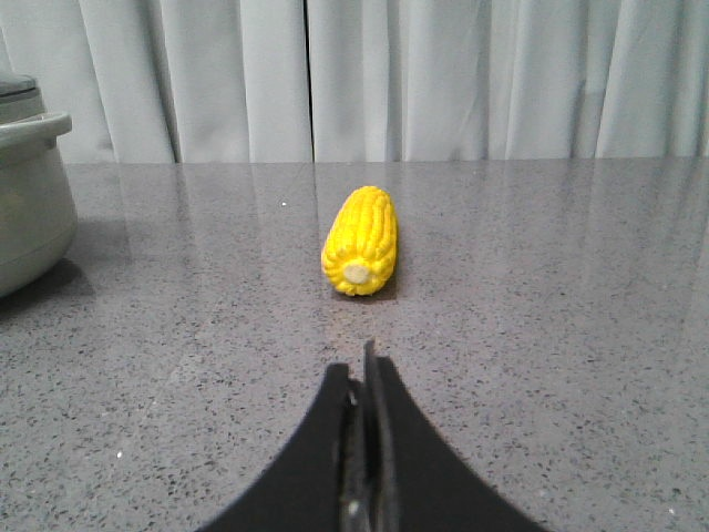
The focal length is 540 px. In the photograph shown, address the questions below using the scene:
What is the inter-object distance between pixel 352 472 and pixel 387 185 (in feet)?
1.88

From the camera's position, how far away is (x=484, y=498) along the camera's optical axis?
67mm

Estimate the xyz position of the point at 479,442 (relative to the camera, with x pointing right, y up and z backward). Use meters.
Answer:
(0.057, -0.084, -0.243)

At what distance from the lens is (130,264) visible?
44.3 centimetres

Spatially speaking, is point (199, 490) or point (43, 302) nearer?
point (199, 490)

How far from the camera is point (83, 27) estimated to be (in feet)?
2.36

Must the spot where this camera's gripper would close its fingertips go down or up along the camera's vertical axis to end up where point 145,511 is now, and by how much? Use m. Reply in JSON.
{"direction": "down", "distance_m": 0.068}

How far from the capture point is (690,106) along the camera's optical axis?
715 millimetres

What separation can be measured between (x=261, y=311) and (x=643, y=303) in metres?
0.25

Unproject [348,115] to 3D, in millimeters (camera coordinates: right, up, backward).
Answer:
(-4, 188, -748)

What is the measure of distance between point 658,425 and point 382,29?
584 millimetres

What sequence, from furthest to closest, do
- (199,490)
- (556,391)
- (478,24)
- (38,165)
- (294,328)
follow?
(478,24), (38,165), (294,328), (556,391), (199,490)

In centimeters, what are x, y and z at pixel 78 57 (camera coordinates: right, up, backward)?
(-36.2, 26.0, -73.1)

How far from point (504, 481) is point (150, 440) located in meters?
0.16

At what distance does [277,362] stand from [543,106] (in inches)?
22.42

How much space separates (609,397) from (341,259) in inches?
6.83

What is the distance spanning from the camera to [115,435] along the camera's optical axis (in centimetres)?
25.5

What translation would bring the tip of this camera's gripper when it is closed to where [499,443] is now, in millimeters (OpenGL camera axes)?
(62, -52, -125)

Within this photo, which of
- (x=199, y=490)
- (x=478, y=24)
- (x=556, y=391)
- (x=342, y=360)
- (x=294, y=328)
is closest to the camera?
(x=199, y=490)

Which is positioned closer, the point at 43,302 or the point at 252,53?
the point at 43,302

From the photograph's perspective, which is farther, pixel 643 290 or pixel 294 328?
pixel 643 290

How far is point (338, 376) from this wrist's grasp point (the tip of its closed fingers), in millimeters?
16

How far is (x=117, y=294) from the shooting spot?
0.39 meters

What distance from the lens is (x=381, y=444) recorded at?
0.08m

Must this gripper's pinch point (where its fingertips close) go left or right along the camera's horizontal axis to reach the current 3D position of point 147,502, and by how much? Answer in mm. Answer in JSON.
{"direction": "left", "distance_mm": 83}

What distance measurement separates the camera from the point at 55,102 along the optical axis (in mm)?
756

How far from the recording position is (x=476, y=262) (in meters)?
0.43
